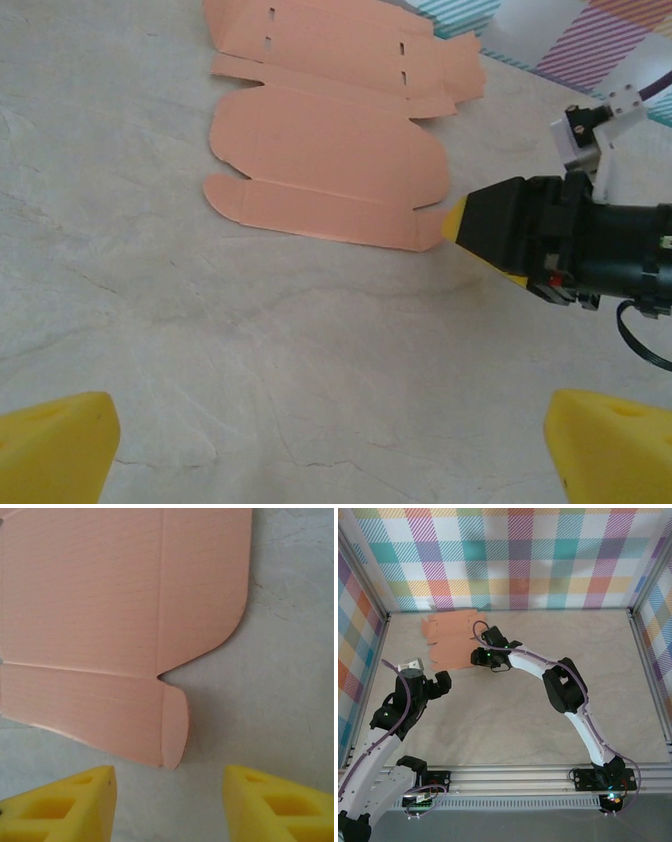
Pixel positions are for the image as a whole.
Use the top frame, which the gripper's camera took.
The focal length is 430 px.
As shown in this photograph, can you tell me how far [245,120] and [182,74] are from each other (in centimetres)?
7.1

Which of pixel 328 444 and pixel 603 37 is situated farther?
pixel 603 37

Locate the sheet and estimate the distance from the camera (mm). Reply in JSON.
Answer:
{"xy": [333, 164], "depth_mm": 374}

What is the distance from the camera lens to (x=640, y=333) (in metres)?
0.391

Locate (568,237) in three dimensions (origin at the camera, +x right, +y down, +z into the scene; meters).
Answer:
(0.130, -0.009, 0.240)

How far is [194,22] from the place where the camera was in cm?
40.4

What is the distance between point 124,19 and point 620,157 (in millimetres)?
551

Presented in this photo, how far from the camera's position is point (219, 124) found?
354mm

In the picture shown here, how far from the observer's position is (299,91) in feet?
1.318

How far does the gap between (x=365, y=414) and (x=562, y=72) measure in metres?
0.514

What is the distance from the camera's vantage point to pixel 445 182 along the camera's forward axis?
403 millimetres

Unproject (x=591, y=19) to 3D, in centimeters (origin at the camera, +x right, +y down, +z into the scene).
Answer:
(29.5, -27.0, 49.6)

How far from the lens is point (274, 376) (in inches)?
10.97

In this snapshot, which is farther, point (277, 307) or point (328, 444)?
point (277, 307)

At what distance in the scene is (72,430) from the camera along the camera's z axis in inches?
3.05

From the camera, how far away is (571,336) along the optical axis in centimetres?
36.6

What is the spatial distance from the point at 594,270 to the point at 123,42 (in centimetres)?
40.5

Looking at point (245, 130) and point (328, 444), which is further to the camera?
point (245, 130)
